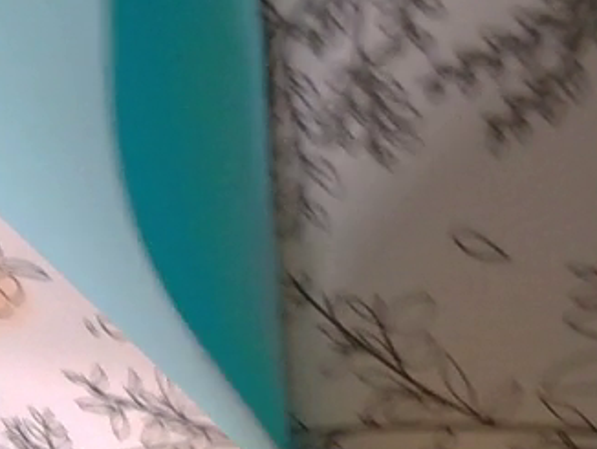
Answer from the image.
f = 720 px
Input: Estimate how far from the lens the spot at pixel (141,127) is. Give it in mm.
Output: Approximately 80 millimetres.
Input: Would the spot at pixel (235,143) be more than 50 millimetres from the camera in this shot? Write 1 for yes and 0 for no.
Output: 1
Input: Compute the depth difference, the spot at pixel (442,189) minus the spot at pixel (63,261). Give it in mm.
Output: Approximately -22 millimetres.
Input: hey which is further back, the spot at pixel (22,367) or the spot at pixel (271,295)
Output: The spot at pixel (22,367).
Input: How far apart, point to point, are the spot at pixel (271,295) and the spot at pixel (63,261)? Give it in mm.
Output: Approximately 30 millimetres.
